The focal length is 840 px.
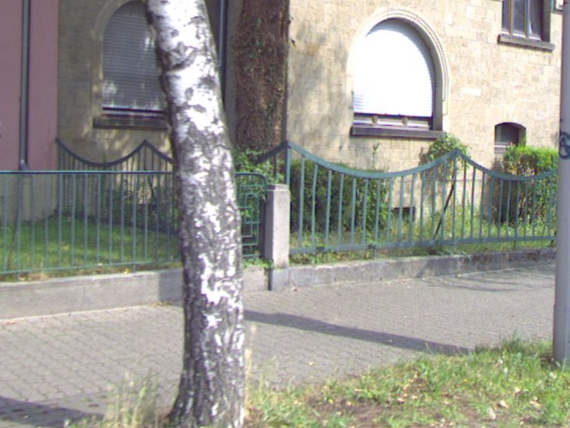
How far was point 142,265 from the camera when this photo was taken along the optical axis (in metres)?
8.19

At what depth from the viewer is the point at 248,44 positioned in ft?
32.1

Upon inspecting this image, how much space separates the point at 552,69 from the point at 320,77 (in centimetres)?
621

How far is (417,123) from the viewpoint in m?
15.4

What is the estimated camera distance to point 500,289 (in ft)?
30.1

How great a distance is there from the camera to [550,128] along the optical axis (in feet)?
56.9

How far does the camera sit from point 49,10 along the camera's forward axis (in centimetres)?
1281

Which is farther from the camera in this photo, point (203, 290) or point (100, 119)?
point (100, 119)

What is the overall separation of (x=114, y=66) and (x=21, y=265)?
6899 mm

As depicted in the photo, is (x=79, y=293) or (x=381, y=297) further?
(x=381, y=297)

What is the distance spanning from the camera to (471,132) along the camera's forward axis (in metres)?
15.9

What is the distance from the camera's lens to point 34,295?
269 inches

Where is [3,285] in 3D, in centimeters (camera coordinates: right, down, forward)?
(-225, 55, 686)

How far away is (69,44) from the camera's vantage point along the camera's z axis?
516 inches

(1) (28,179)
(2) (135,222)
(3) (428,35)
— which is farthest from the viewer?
(3) (428,35)

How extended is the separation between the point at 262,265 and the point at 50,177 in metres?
2.30

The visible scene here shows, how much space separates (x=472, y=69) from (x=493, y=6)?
52.3 inches

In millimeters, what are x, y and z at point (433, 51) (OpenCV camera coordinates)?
(2748, -2885, 15320)

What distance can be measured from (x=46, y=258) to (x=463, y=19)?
10.2 m

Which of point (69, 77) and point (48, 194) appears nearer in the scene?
point (48, 194)

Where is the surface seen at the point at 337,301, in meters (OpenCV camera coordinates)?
(0.50, 0.80, 8.09)

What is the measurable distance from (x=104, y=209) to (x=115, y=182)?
0.45 metres

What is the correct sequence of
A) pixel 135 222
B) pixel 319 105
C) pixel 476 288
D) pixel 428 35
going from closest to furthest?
1. pixel 476 288
2. pixel 135 222
3. pixel 319 105
4. pixel 428 35
